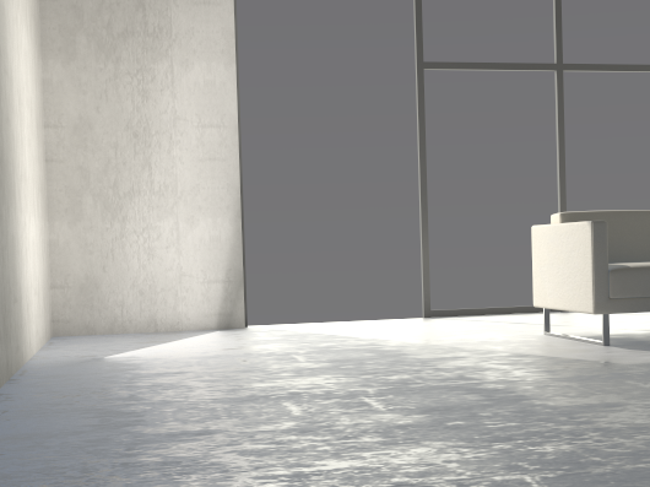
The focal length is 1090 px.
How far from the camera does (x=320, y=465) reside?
246 centimetres

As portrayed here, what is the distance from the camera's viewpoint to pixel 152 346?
233 inches

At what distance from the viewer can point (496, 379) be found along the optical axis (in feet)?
12.8

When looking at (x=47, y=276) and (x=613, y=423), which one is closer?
(x=613, y=423)

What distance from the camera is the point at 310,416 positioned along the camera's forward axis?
3205 millimetres

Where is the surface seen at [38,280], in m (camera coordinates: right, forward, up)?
(-1.57, 6.11, -0.21)

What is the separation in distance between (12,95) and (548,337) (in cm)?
288

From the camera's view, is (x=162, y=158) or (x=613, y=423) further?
(x=162, y=158)

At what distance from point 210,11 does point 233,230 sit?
4.61 ft

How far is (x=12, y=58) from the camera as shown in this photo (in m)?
5.22

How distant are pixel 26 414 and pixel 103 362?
5.32ft

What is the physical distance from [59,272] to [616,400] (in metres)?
4.45

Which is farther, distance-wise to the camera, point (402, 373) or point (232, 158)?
point (232, 158)

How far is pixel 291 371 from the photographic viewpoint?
4.46 meters

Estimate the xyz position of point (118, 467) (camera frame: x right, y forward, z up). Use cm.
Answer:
(-48, 253, -52)

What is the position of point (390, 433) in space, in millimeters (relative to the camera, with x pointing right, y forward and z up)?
(173, 2849, -502)

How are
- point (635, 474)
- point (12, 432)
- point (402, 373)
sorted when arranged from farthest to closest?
point (402, 373)
point (12, 432)
point (635, 474)

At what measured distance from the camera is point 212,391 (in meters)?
3.87

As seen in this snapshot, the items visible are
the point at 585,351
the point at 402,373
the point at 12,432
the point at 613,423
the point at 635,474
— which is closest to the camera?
the point at 635,474

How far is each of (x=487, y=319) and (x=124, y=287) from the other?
2.36 meters

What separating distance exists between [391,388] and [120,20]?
404cm

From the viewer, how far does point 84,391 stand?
4.02 m

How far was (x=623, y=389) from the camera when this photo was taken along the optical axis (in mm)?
3521
